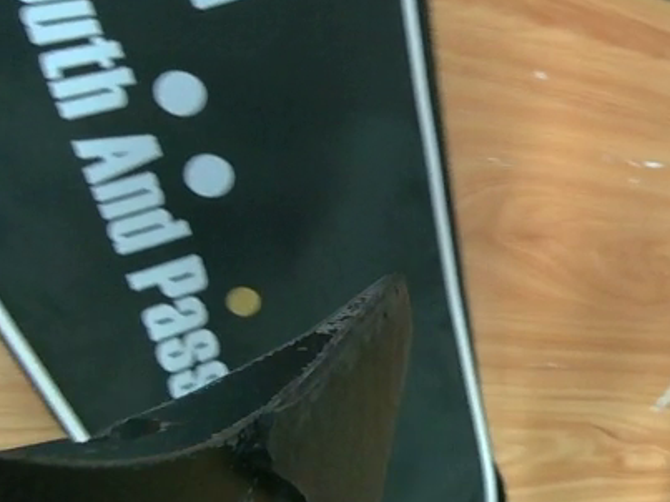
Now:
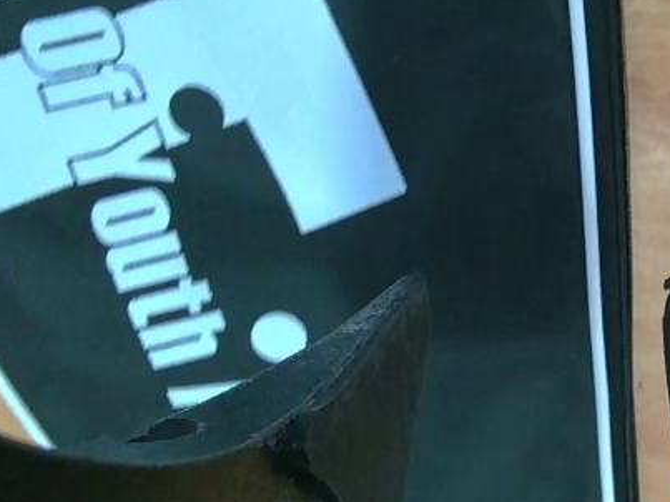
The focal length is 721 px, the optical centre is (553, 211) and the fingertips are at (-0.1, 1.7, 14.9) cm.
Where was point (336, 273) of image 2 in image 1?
[226, 39]
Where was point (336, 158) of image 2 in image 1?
out of view
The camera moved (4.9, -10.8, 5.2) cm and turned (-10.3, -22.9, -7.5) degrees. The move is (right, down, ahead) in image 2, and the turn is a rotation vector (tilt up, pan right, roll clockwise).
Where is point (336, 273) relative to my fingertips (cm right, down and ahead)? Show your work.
Match in image 1: (226, 39)
Lens distortion: small
Without the rotation = (226, 39) rotated by (10.3, 22.9, 7.5) degrees = (557, -107)
Disparity in y = -107 - 273 = -380 px
Pixels from centre = -107 - 211 = -318 px
Depth = (focal length × move down - pixels from centre × move ahead) / disparity = (721 × (-10.8) - (-318) × 5.2) / (-380) = (-7786.8 - (-1653.6)) / (-380) = -6133.2 / (-380) = 16.1 cm
Right of the camera = (x - centre x) × depth / focal length = (336 - 553) × 16.1 / 721 = -4.8 cm
Down from the camera = (y - centre y) × depth / focal length = (273 - 211) × 16.1 / 721 = 1.4 cm
Offset = (right, down, depth) - fingertips = (-4.8, 1.4, 16.1) - (-0.1, 1.7, 14.9) = (-4.7, -0.3, 1.2) cm
Between the fingers? maybe
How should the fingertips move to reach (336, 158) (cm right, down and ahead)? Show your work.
Match in image 1: out of view, so can't triangulate
Depth by eye ≈ 15.6 cm
Right of the camera = (x - centre x) × depth / focal length = (336 - 553) × 15.6 / 721 = -4.7 cm
Down from the camera = (y - centre y) × depth / focal length = (158 - 211) × 15.6 / 721 = -1.1 cm
Offset = (right, down, depth) - fingertips = (-4.7, -1.1, 15.6) - (-0.1, 1.7, 14.9) = (-4.6, -2.8, 0.7) cm
Between the fingers? no
